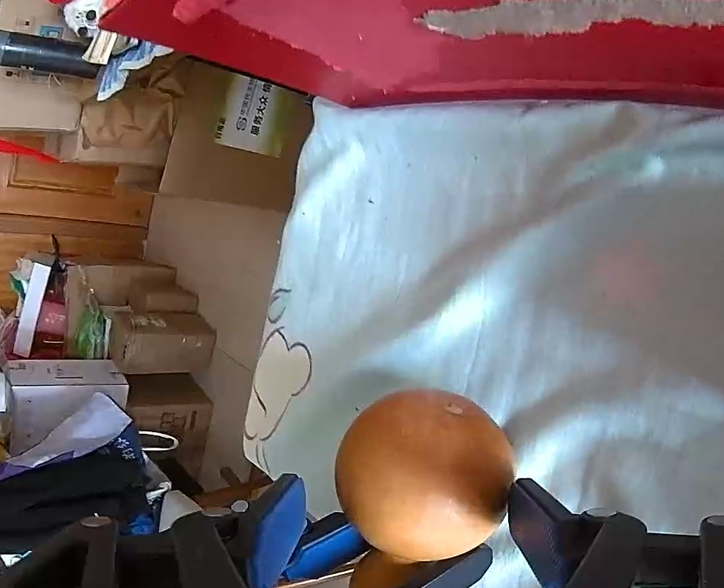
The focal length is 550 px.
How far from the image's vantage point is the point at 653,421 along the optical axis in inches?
5.01

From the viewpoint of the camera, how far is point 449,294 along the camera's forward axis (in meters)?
0.18

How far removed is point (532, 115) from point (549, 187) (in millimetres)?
26

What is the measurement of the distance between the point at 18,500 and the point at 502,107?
1270 millimetres

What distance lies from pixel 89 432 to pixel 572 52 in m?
1.32

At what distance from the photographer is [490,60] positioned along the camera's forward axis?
0.15 metres

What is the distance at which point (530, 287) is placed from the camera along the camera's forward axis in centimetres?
16.2

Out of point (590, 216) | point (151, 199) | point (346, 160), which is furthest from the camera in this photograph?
point (151, 199)

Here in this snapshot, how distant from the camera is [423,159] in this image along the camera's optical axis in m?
0.20

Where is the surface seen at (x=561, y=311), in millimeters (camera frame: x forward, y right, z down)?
(153, 57, 5)

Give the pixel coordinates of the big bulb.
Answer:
(424, 471)

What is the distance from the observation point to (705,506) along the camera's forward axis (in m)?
0.11

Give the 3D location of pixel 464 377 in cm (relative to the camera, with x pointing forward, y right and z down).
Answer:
(17.7, 3.4, 2.7)

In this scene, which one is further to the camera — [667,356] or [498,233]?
[498,233]

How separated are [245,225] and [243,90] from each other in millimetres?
497

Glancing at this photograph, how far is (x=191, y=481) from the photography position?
4.900 feet

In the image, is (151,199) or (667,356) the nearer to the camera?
(667,356)

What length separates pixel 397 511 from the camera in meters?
0.12
